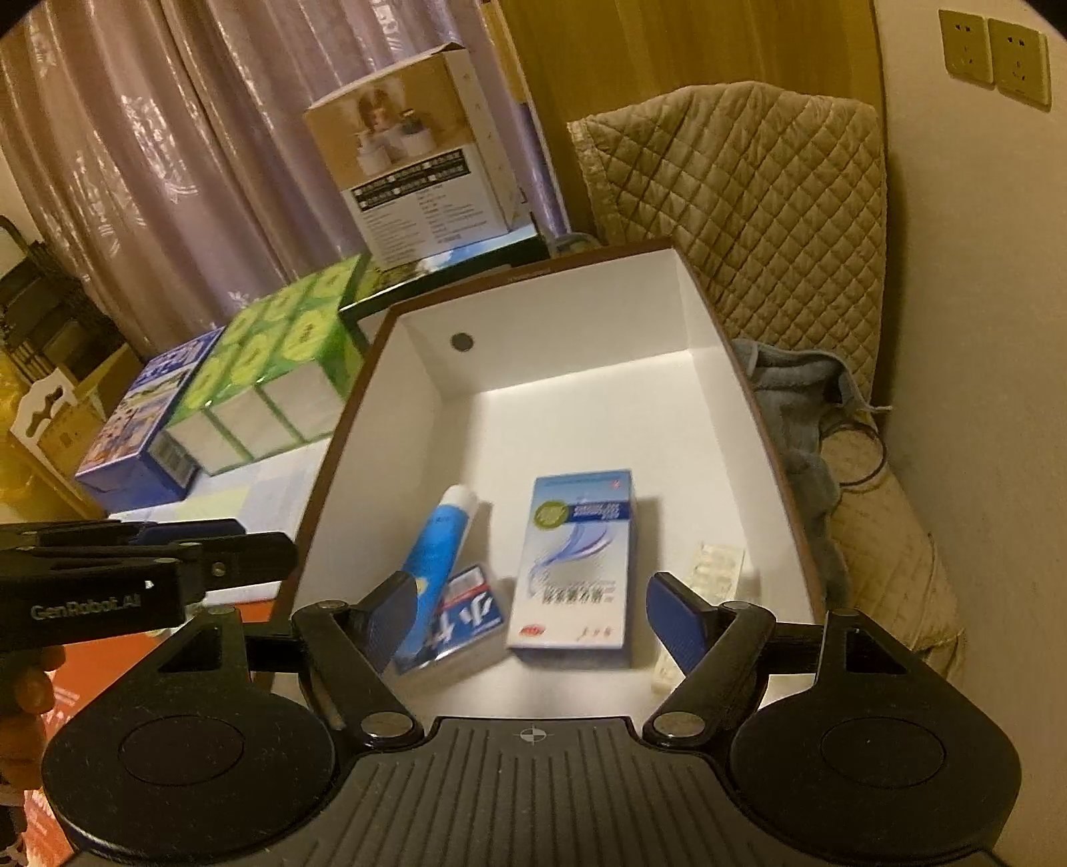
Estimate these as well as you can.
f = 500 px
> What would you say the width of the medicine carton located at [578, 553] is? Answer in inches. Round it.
3 in.
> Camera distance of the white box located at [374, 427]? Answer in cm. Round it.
35 cm.
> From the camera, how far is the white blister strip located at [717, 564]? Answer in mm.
247 mm.
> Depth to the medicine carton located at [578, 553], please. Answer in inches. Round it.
11 in.
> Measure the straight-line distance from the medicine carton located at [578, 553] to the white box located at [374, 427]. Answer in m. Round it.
0.17 m.
